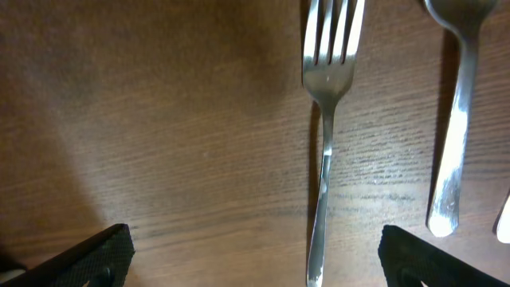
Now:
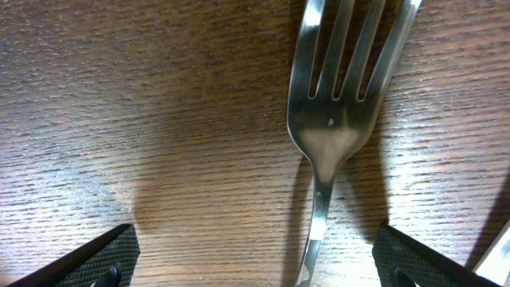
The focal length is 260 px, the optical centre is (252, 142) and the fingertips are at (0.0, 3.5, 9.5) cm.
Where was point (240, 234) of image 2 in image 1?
[278, 168]
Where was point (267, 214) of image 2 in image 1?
[295, 149]
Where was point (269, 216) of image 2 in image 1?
[296, 150]
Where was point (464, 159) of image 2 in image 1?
[410, 96]
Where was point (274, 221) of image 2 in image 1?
[299, 154]
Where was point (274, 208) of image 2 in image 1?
[299, 144]
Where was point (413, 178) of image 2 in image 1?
[383, 112]
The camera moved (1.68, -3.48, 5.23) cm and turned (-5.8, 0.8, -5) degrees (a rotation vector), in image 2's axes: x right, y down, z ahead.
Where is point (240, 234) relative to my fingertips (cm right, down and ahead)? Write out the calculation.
Match in image 1: (278, 168)
Lens distortion: small
Without the rotation = (278, 168) rotated by (5.8, -0.8, 5) degrees = (273, 144)
Shift in y = 144 - 234 = -90 px
Pixels from centre = 144 - 142 = 2 px
Depth = (focal length * move down - pixels from centre * move ahead) / shift = (260 * (-3.48) - 2 * 5.23) / (-90) = (-904.8 - 10.46) / (-90) = -915.26 / (-90) = 10.2 cm
Right of the camera = (x - centre x) * depth / focal length = (240 - 252) * 10.2 / 260 = -0.5 cm
Down from the camera = (y - centre y) * depth / focal length = (234 - 142) * 10.2 / 260 = 3.6 cm
From the fingertips = (right, down, depth) - fingertips = (-0.5, 3.6, 10.2) - (0.0, 3.5, 9.5) = (-0.5, 0.1, 0.7) cm
Between the fingers? maybe
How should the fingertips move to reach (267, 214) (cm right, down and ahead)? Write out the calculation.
Match in image 1: (295, 149)
Lens distortion: small
Without the rotation = (295, 149) rotated by (5.8, -0.8, 5) degrees = (292, 126)
Shift in y = 126 - 214 = -88 px
Pixels from centre = 126 - 142 = -16 px
Depth = (focal length * move down - pixels from centre * move ahead) / shift = (260 * (-3.48) - (-16) * 5.23) / (-88) = (-904.8 - (-83.68)) / (-88) = -821.12 / (-88) = 9.3 cm
Right of the camera = (x - centre x) * depth / focal length = (267 - 252) * 9.3 / 260 = 0.5 cm
Down from the camera = (y - centre y) * depth / focal length = (214 - 142) * 9.3 / 260 = 2.6 cm
From the fingertips = (right, down, depth) - fingertips = (0.5, 2.6, 9.3) - (0.0, 3.5, 9.5) = (0.5, -0.9, -0.2) cm
Between the fingers? yes
